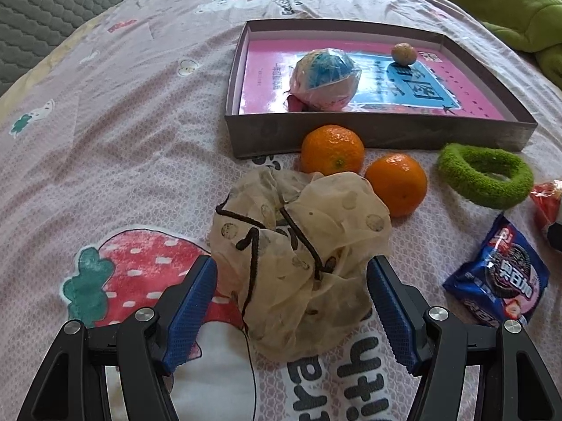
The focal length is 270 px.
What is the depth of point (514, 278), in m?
0.109
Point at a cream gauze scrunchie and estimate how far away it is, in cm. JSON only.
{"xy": [299, 261], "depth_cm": 10.0}
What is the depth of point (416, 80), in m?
0.268
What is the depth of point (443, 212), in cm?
15.7
